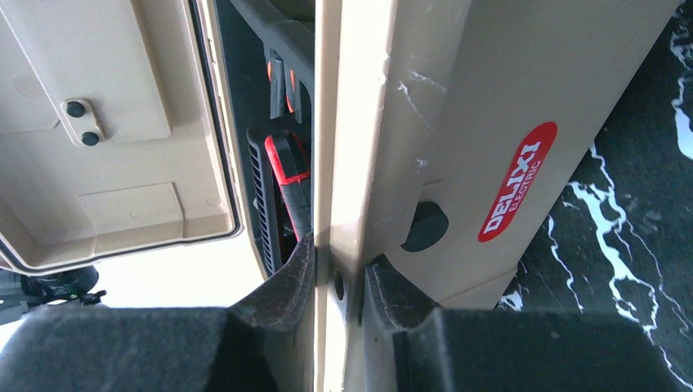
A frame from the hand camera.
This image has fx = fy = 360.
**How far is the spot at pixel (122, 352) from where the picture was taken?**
1.2 inches.

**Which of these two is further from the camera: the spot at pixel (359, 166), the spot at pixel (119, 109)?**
The spot at pixel (119, 109).

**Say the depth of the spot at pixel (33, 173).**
13.5 inches.

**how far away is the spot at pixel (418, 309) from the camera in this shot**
3.0 inches.

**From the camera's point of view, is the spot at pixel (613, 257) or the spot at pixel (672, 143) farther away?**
The spot at pixel (613, 257).

